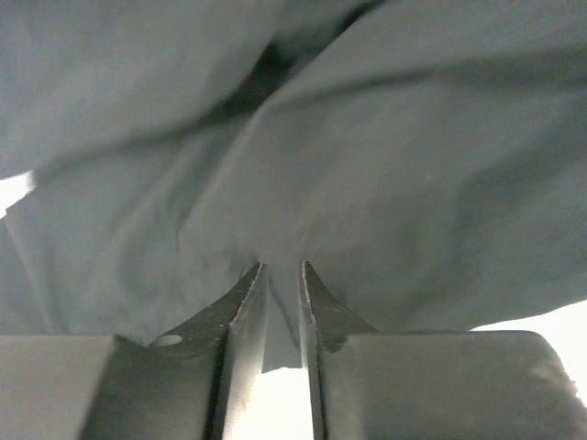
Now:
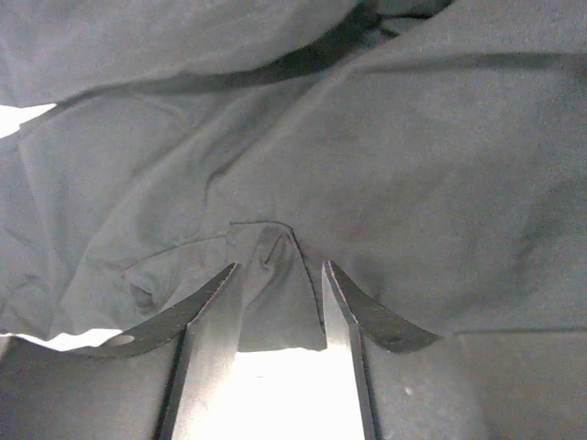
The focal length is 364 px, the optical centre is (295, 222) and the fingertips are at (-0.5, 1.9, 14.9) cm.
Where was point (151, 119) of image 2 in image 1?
[119, 178]
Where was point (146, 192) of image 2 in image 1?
[124, 243]
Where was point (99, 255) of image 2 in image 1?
[90, 312]
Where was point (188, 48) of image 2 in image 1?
[135, 107]
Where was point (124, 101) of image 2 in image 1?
[93, 166]
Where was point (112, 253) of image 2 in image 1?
[102, 308]
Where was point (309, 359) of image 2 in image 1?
[292, 377]
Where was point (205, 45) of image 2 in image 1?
[149, 102]
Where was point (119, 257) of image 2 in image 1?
[109, 310]
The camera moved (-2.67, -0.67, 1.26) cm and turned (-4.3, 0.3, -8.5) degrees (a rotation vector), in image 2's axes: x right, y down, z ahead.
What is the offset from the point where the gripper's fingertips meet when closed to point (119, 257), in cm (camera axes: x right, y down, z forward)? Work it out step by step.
In image 1: (109, 310)
Lens distortion: too large to triangulate
Depth by eye ~ 31.7 cm
Right of the camera = (x - centre x) * depth / focal length = (119 - 295) * 31.7 / 364 = -15.3 cm
Down from the camera = (y - centre y) * depth / focal length = (257 - 222) * 31.7 / 364 = 3.0 cm
From the fingertips = (right, down, depth) - fingertips = (-15.3, 3.0, 31.7) - (-0.5, 1.9, 14.9) = (-14.8, 1.1, 16.8) cm
Would the fingertips close on that exact spot? no
